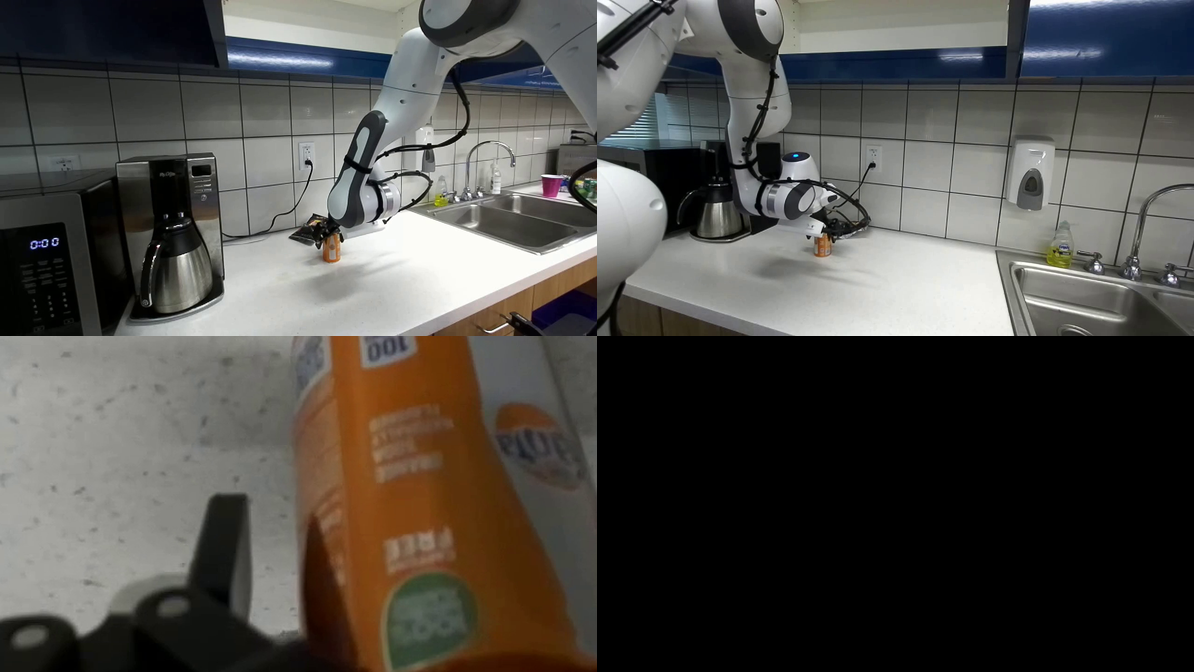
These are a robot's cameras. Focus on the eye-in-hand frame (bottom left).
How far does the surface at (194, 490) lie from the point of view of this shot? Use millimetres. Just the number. 232
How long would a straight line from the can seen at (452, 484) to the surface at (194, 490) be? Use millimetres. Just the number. 115
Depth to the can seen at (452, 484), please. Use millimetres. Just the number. 131
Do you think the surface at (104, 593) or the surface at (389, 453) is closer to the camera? surface at (389, 453)
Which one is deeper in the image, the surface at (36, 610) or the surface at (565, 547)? surface at (36, 610)
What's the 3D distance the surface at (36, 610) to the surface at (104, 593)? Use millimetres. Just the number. 26
